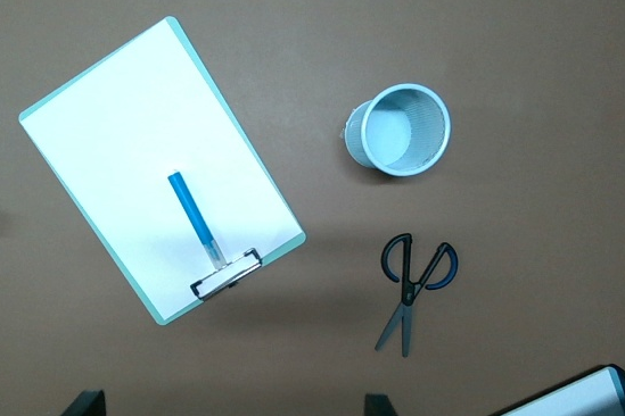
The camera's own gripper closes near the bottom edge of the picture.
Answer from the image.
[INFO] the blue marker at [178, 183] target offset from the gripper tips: Left by 93 mm, then up by 91 mm, then forward by 374 mm
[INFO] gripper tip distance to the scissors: 443 mm
